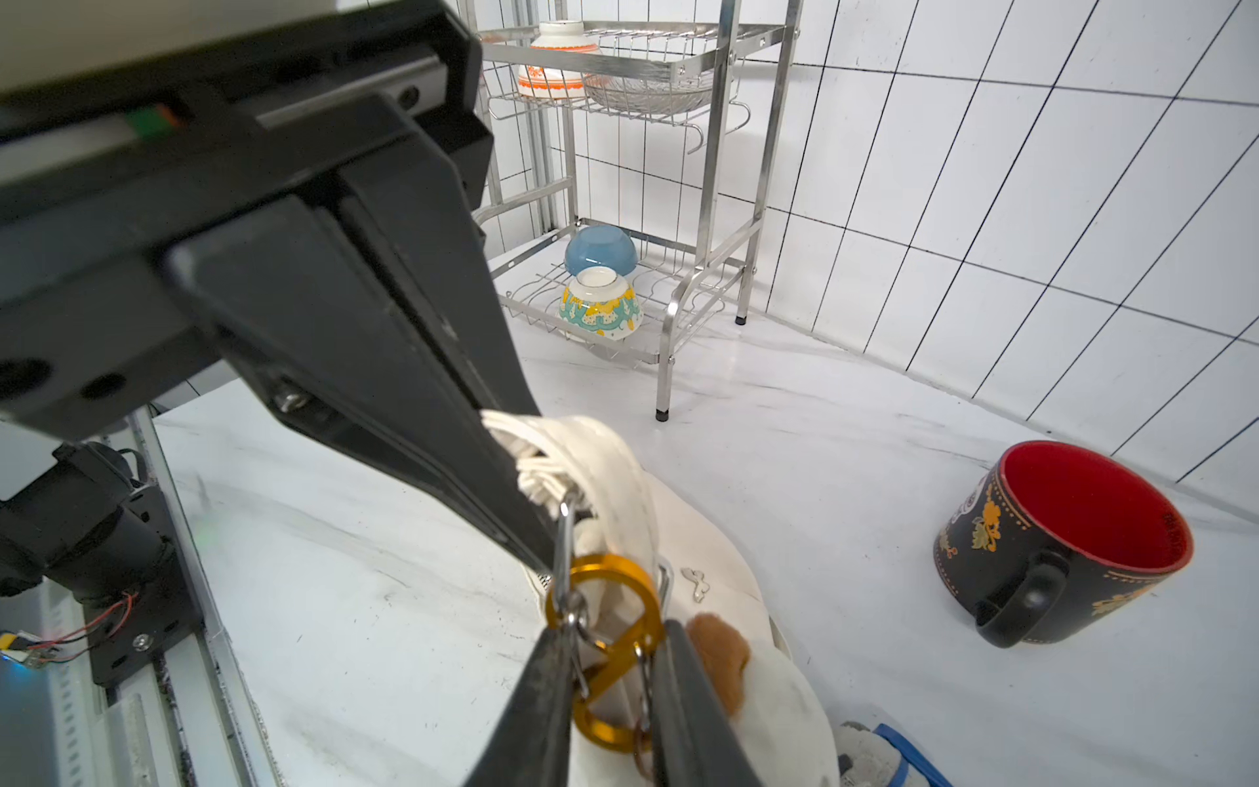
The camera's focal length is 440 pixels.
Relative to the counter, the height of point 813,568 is 0 mm.
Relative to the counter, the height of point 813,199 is 151 mm.
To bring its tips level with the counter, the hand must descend 279 mm.
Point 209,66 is 371 mm above the counter.
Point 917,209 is 169 mm above the counter.
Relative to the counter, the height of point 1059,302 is 120 mm.
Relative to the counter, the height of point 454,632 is 0 mm.
